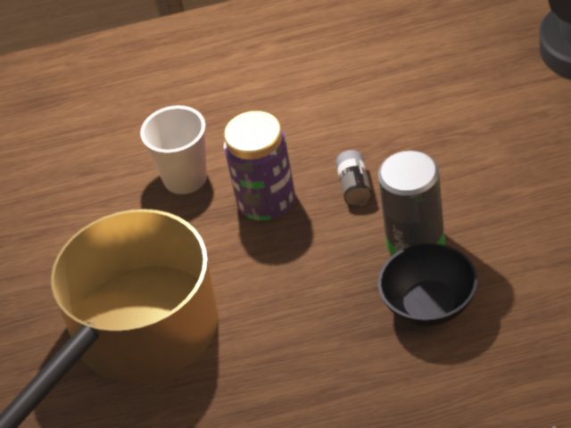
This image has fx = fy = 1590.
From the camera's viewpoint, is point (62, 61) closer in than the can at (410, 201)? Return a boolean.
False

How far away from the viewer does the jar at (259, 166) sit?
Estimated at 5.9 ft.

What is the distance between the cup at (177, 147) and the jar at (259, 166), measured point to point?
That's roughly 0.6 ft.

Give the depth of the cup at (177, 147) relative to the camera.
Estimated at 6.3 ft.

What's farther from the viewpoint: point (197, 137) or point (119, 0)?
That would be point (119, 0).

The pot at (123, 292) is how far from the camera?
Maybe 5.9 ft.

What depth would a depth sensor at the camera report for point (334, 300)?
The depth is 5.8 ft.

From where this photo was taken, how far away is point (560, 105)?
Roughly 6.3 ft.

